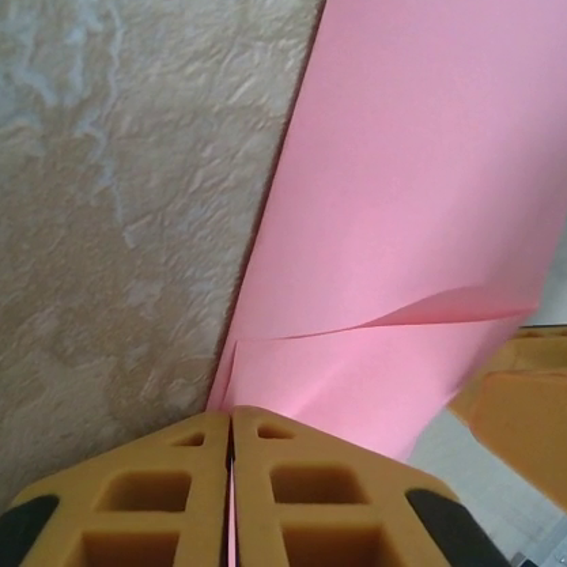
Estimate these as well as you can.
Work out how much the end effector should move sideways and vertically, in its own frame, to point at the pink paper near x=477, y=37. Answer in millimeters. Right 48 mm, up 62 mm.
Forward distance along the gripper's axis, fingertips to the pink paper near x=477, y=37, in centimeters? About 4 cm.
